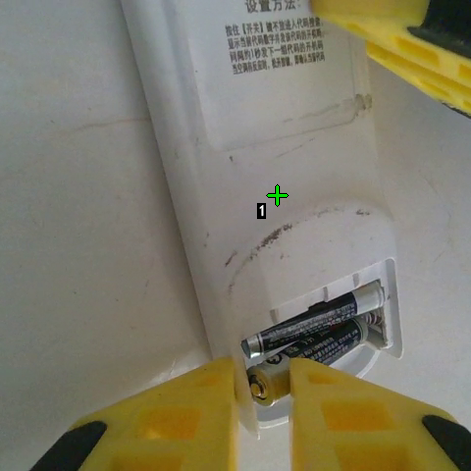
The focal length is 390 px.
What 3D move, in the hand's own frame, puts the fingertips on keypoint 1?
0.3 centimeters to the right, 4.2 centimeters up and 1.3 centimeters forward
